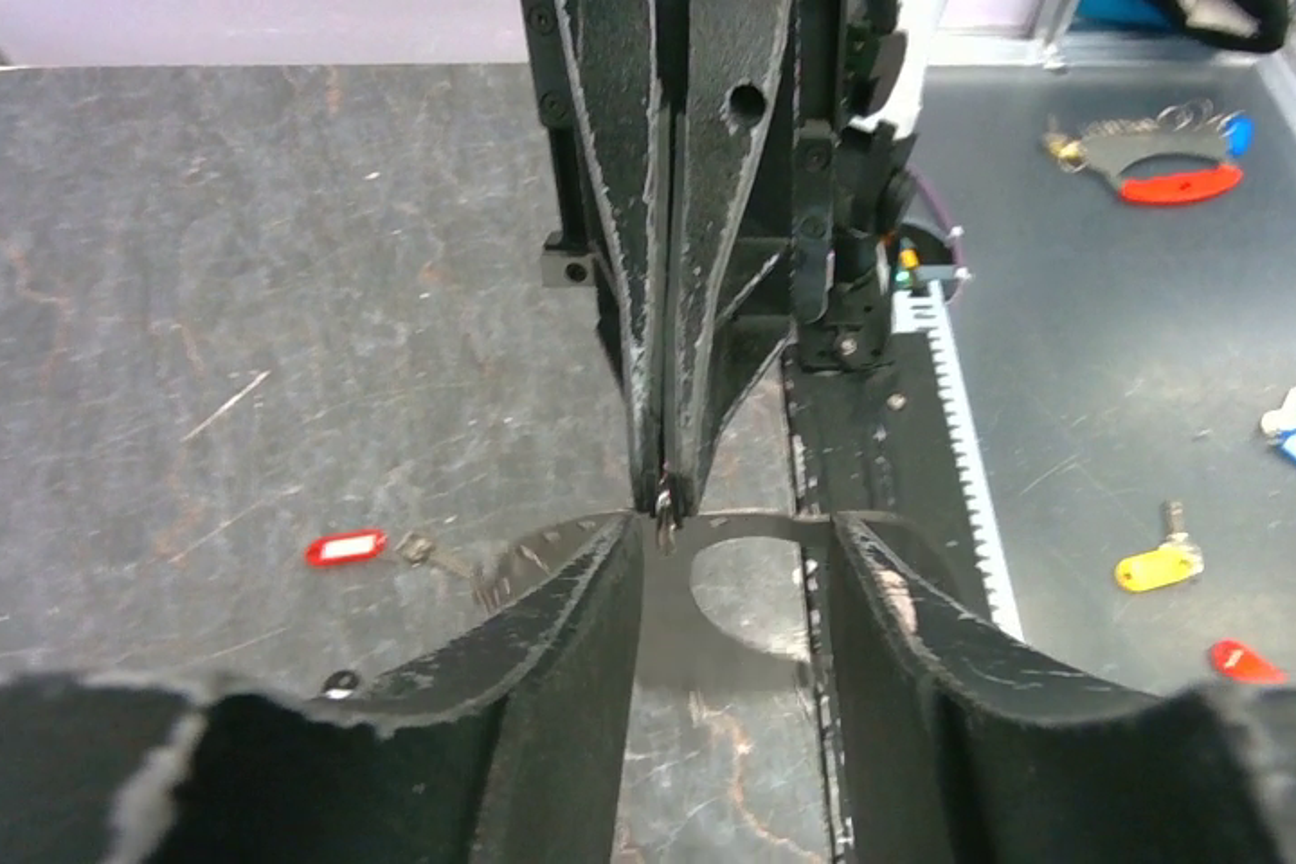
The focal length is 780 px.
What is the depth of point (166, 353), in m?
0.557
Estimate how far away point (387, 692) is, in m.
0.073
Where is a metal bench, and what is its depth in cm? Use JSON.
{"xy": [1118, 362], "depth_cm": 58.5}
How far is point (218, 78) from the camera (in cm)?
70.3
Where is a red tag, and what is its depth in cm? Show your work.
Pixel: (346, 546)
Edges: (304, 555), (385, 541)
Span in pixels = sqrt((385 - 304)^2 + (555 - 541)^2) = 82 px
Real span: about 5.1 cm
Distance from the camera = focal length * real span / span in pixels = 780 * 5.1 / 82 = 48.5 cm
